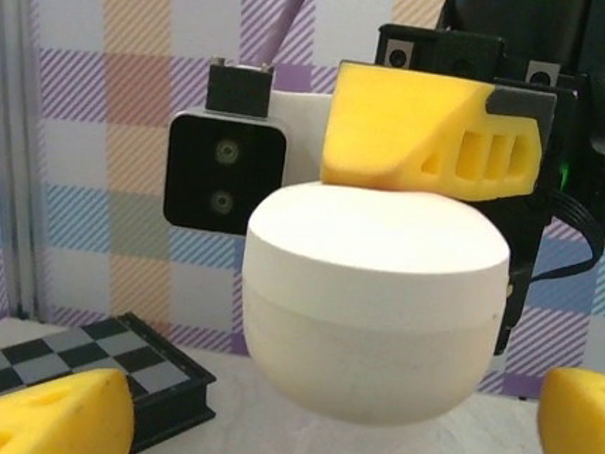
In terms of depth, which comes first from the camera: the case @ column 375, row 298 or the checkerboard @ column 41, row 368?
The case
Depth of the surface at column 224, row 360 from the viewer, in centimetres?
65.6 cm
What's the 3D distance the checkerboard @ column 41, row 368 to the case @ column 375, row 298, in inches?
21.8 in
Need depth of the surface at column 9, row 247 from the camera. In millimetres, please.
754 mm
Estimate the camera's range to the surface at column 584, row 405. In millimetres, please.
81 mm
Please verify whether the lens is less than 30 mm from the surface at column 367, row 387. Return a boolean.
False
